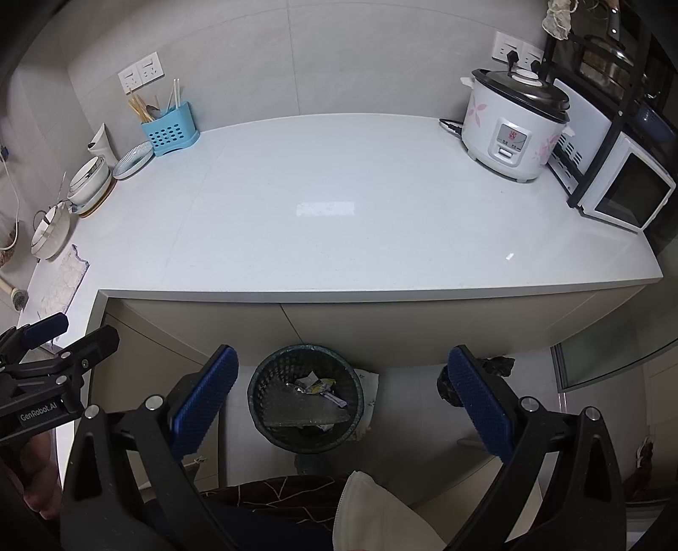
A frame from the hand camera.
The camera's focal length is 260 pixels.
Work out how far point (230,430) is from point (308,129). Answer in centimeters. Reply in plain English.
Measured in 3D, the distance from point (230,430) to point (308,129) is 120.9 cm.
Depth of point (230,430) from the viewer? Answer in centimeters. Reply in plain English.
The camera is separated from point (230,430) by 95.2 cm.
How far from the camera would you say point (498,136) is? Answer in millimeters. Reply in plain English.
From the viewpoint of this photo, point (498,136) is 410 mm away.
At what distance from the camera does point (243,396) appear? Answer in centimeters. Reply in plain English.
From where the picture was taken, point (243,396) is about 103.1 cm away.
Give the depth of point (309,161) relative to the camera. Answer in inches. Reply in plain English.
Looking through the camera, point (309,161) is about 20.1 in away.
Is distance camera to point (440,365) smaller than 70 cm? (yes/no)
no
